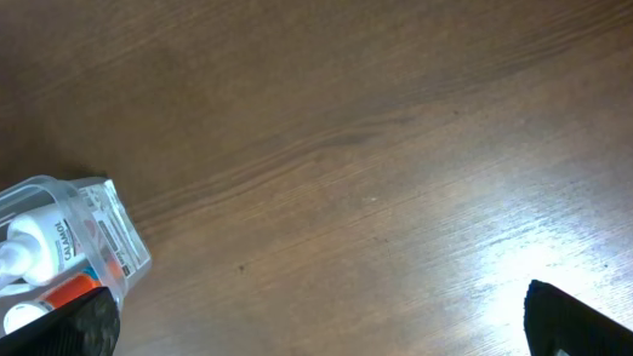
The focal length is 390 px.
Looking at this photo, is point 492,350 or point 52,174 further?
point 492,350

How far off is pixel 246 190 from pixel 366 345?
0.691 feet

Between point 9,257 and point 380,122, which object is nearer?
point 9,257

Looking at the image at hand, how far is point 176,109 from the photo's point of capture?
39.2 cm

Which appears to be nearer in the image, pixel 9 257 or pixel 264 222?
pixel 9 257

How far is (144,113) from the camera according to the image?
15.48 inches

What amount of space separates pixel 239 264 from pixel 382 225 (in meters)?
0.15

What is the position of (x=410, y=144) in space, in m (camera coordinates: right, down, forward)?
(0.094, -0.034, 0.398)

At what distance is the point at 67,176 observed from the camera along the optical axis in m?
0.40

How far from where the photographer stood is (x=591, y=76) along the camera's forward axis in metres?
0.39

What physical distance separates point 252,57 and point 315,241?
0.649 feet

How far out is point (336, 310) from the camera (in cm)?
42.3

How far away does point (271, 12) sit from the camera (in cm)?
37.9

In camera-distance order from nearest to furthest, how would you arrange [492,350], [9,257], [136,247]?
[9,257], [136,247], [492,350]

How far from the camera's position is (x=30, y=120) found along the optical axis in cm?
39.5

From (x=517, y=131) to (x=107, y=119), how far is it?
0.41 meters

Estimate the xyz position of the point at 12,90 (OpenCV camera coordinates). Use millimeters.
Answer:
(-313, -90, 390)

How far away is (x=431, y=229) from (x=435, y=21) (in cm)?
20.8

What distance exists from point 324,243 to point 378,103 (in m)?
0.15

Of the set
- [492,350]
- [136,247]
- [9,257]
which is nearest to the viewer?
[9,257]

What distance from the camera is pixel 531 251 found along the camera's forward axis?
0.41 metres

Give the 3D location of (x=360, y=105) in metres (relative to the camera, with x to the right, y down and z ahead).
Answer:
(0.044, -0.072, 0.392)

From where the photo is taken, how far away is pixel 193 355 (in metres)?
0.43
